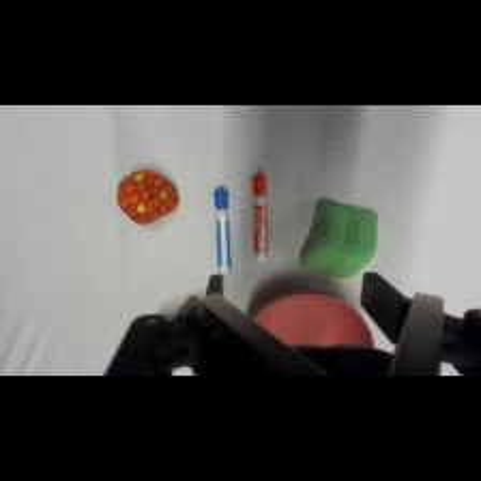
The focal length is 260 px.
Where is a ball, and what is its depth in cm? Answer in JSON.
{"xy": [147, 196], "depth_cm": 31.9}
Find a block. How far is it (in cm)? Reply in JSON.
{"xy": [340, 237], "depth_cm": 32.6}
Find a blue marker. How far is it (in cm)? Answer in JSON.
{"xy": [222, 228], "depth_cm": 36.2}
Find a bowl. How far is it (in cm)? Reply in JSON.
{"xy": [312, 323], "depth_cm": 39.8}
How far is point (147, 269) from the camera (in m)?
0.40
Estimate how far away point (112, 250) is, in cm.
39.3
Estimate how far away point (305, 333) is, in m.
0.40
